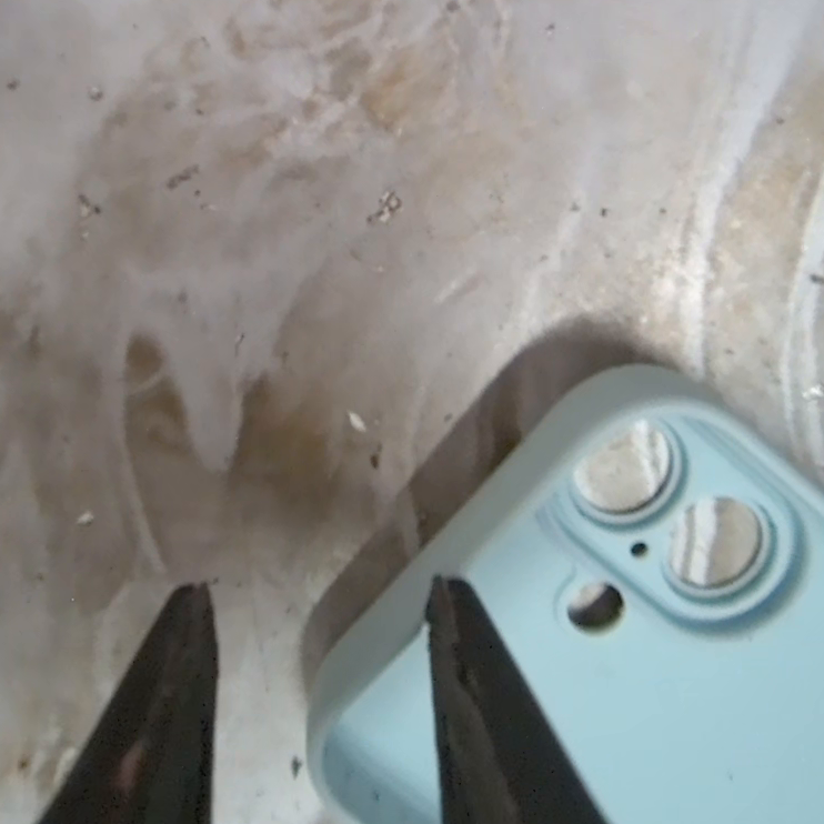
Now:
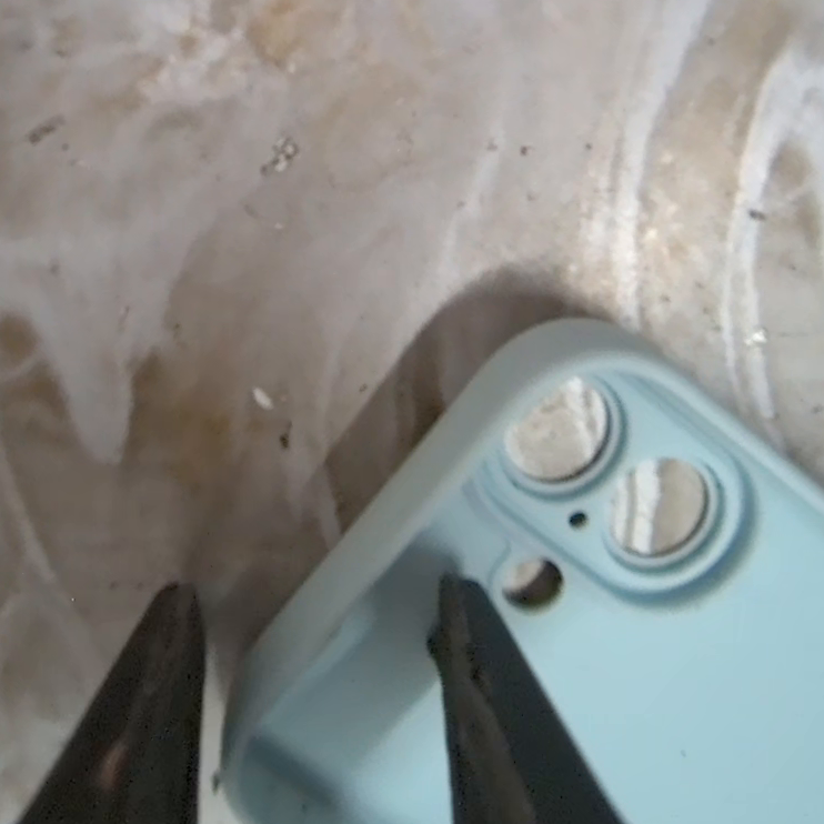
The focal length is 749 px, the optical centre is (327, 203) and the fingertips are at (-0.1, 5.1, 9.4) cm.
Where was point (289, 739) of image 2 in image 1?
[366, 731]
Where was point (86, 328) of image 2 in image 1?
[206, 351]
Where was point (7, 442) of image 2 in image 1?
[131, 447]
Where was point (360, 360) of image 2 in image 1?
[446, 392]
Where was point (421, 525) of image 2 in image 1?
[495, 545]
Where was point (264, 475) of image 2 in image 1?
[355, 491]
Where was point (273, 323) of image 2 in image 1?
[371, 355]
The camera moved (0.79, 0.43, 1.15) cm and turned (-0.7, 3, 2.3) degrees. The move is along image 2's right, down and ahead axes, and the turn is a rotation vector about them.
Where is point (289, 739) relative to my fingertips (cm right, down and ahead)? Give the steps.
In image 1: (366, 731)
Lens distortion: small
Corrected for the turn = (366, 731) rotated by (0.7, -3, -2.3) degrees = (347, 715)
Disparity in x = 347 - 289 = 58 px
Pixels from centre = 347 - 327 = 20 px
Depth = (focal length * move right - pixels from centre * move ahead) / disparity = (749 * 0.79 - 20 * 1.15) / 58 = (591.71 - 23) / 58 = 568.71 / 58 = 9.8 cm
Right of the camera ≈ -0.5 cm
Down from the camera ≈ 6.5 cm
From the fingertips = (right, down, depth) - fingertips = (-0.5, 6.5, 9.8) - (-0.1, 5.1, 9.4) = (-0.4, 1.4, 0.4) cm
Would the fingertips close on that exact spot? maybe
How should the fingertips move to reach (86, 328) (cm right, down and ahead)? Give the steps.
In image 1: (206, 351)
Lens distortion: small
Corrected for the turn = (206, 351) rotated by (0.7, -3, -2.3) degrees = (172, 348)
Disparity in x = 172 - 86 = 86 px
Pixels from centre = 172 - 327 = -155 px
Depth = (focal length * move right - pixels from centre * move ahead) / disparity = (749 * 0.79 - (-155) * 1.15) / 86 = (591.71 - (-178.25)) / 86 = 769.96 / 86 = 9.0 cm
Right of the camera = (x - centre x) * depth / focal length = (86 - 327) * 9.0 / 749 = -2.9 cm
Down from the camera = (y - centre y) * depth / focal length = (328 - 203) * 9.0 / 749 = 1.5 cm
From the fingertips = (right, down, depth) - fingertips = (-2.9, 1.5, 9.0) - (-0.1, 5.1, 9.4) = (-2.8, -3.6, -0.4) cm
Would the fingertips close on that exact spot? no
